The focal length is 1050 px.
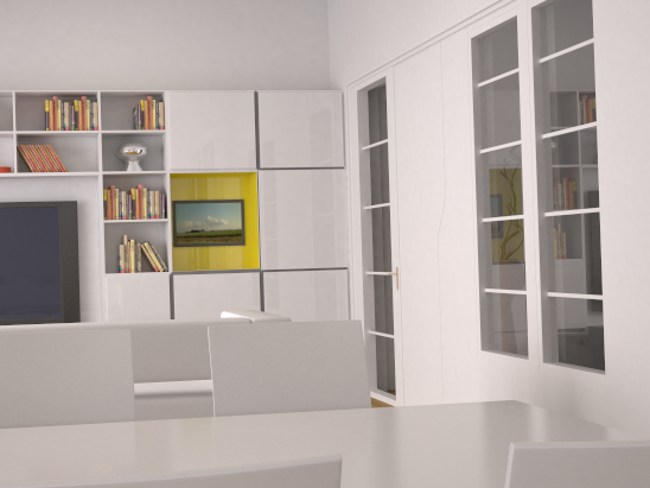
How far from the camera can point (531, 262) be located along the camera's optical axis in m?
5.67

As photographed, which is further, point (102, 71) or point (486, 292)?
point (102, 71)

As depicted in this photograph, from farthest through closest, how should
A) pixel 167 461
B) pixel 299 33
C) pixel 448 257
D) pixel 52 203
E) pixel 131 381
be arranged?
pixel 299 33 > pixel 52 203 > pixel 448 257 > pixel 131 381 > pixel 167 461

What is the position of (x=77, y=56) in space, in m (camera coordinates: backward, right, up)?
(-8.57, -2.05, 1.56)

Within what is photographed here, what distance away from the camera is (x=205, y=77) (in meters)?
8.86

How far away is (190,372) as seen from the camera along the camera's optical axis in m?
4.58

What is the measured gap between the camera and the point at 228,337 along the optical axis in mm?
3117

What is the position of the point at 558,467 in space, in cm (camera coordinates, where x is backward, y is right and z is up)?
(-114, 24, -24)

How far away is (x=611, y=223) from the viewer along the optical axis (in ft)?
16.1

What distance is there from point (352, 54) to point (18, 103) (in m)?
2.74

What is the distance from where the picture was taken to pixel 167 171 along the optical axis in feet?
27.5

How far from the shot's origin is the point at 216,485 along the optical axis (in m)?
1.02

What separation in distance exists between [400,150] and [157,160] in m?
2.22

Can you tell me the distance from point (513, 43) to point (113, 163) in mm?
3851

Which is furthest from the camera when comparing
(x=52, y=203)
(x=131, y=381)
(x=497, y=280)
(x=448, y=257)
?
(x=52, y=203)

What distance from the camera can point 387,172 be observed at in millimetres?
8716

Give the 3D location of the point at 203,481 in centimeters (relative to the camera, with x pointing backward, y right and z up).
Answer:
(-101, -12, -23)

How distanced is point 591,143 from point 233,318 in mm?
1915

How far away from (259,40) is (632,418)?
5.25 metres

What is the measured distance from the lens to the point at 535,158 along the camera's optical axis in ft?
18.4

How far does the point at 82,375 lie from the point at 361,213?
18.2 ft

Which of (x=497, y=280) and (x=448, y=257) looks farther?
(x=448, y=257)

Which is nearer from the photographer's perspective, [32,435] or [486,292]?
[32,435]
